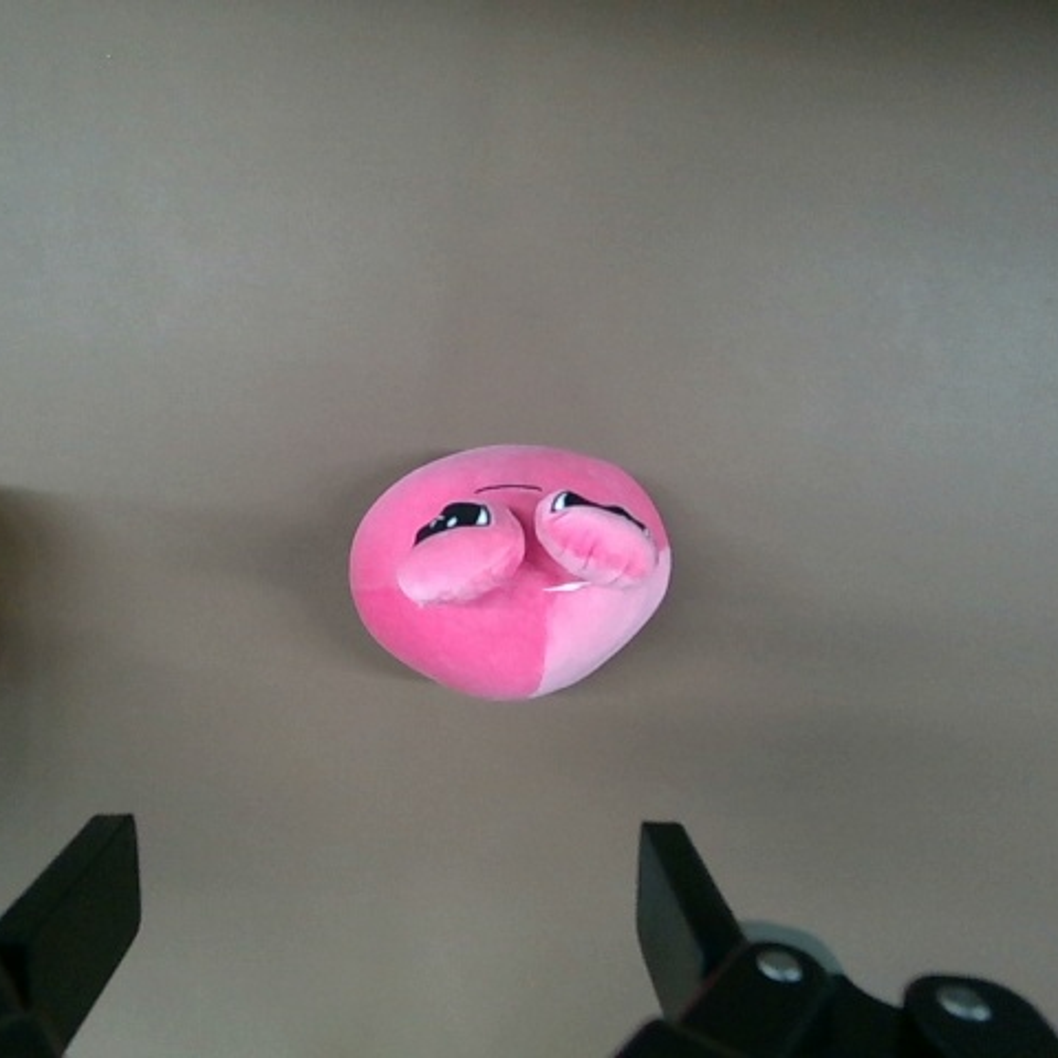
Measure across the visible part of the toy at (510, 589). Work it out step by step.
Physical span: about 13.8 cm
Edges: (510, 446), (510, 697)
Apparent span = 697 - 446 = 251 px
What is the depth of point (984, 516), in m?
0.562
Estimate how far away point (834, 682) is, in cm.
58.1
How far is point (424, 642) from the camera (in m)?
0.455
